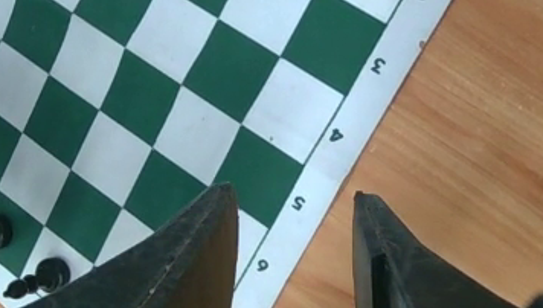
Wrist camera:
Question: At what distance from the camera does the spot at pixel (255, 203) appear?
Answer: roughly 31.7 centimetres

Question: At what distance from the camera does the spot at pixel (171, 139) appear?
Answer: roughly 33.1 centimetres

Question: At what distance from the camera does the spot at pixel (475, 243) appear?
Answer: roughly 28.0 centimetres

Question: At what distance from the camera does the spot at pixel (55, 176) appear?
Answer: roughly 36.2 centimetres

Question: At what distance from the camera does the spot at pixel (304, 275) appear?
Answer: roughly 31.3 centimetres

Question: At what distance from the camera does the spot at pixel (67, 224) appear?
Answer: roughly 36.2 centimetres

